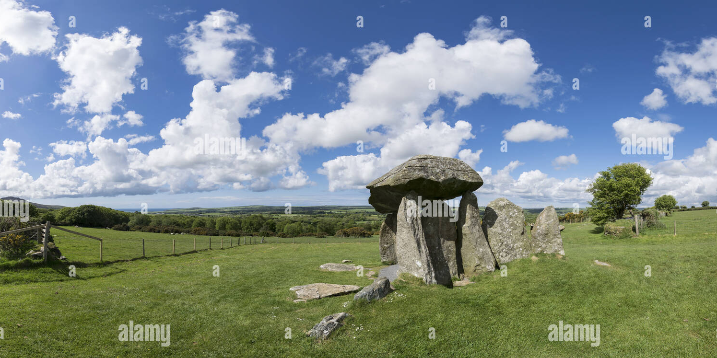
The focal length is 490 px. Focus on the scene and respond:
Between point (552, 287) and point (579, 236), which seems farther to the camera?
point (579, 236)

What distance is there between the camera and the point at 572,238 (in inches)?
1307

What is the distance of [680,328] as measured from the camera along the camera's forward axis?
12.1m

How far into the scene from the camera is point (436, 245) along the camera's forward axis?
1662 centimetres

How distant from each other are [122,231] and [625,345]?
95.8ft

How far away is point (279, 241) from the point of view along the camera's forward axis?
39591 millimetres

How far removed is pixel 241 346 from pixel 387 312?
406 cm

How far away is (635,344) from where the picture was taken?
11.6 m

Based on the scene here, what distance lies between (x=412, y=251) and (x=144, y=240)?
61.7 feet

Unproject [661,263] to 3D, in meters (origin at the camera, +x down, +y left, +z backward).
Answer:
(3.24, -11.49, -16.58)

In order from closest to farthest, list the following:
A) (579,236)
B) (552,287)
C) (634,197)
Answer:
(552,287) < (579,236) < (634,197)

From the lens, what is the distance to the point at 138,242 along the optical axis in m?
28.1

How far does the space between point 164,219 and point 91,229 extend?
39.3 feet

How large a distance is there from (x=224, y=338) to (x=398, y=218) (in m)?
6.53

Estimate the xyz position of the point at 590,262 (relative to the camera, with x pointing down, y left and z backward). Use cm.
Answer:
(308, -850, -1637)

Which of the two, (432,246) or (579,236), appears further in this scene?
(579,236)

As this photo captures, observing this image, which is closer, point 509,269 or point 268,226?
point 509,269

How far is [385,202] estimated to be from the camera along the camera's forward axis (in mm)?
18374

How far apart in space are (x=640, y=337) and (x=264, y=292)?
12.0 m

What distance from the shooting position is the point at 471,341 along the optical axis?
497 inches

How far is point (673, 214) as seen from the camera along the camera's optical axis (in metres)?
50.5

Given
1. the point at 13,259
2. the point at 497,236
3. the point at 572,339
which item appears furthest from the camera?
the point at 13,259

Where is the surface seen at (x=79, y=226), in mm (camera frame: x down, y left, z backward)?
(2775, 14215, -28412)
